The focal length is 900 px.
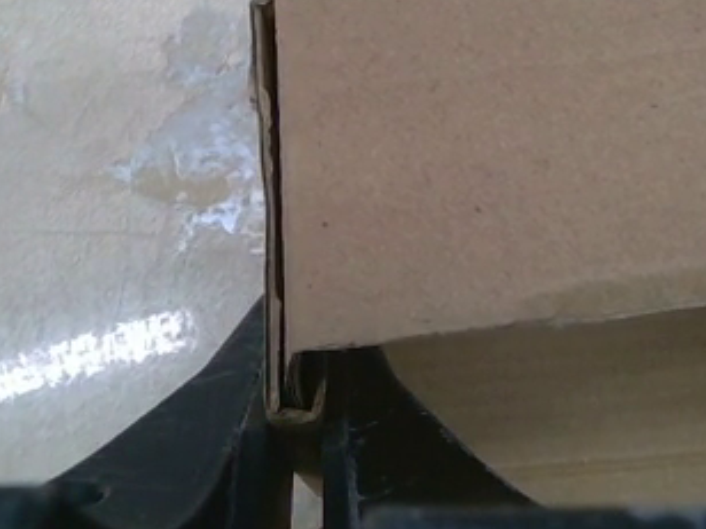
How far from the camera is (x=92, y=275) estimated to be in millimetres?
193

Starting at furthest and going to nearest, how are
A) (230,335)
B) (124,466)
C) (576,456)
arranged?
(576,456)
(230,335)
(124,466)

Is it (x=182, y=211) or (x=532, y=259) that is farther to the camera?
(x=182, y=211)

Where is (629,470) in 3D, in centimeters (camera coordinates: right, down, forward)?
(5.4, 4.0, 17.9)

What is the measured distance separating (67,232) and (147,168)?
22mm

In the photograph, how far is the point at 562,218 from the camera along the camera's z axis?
9.2 centimetres

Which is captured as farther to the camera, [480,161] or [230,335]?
[230,335]

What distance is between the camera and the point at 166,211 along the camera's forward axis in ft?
0.636

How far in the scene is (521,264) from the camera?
89mm

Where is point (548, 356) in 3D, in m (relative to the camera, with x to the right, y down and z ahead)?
(0.039, 0.018, 0.178)

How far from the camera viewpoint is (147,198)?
0.638 ft

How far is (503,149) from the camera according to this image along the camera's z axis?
9.6 cm

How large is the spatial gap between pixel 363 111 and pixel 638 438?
0.109 meters

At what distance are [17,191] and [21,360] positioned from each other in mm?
37

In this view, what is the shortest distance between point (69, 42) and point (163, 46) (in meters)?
0.022

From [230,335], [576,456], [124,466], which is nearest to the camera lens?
[124,466]

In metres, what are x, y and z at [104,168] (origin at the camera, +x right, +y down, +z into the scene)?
(-0.055, -0.021, 0.196)

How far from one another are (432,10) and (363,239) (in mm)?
30

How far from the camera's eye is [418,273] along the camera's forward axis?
3.56 inches

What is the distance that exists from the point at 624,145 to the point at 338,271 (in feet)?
0.110

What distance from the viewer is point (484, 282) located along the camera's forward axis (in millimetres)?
89

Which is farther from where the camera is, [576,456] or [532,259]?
[576,456]

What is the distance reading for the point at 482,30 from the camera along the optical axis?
10.2 centimetres
